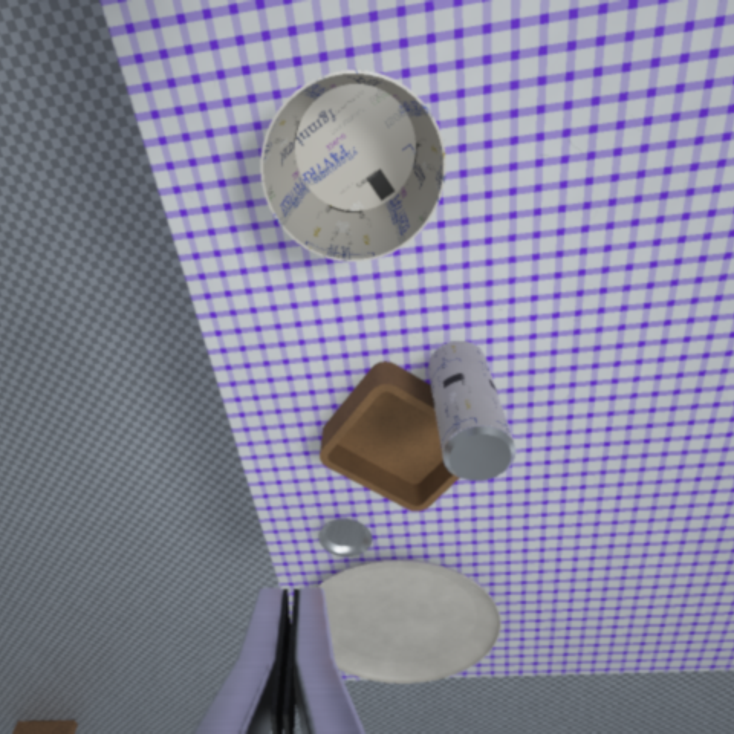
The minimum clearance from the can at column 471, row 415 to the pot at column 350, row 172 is 5 inches.
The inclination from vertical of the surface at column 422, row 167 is 13 degrees.
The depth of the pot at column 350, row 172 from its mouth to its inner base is 3 inches.
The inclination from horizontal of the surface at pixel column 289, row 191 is 79 degrees.
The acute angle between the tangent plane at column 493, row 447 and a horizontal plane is 0 degrees.
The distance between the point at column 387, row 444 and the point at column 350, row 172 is 11 inches.
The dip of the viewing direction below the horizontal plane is 58 degrees.
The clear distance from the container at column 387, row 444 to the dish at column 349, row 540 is 3 inches.
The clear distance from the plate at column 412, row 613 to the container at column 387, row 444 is 4 inches.
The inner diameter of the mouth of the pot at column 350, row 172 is 5 inches.
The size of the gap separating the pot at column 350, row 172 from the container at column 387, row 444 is 5 inches.
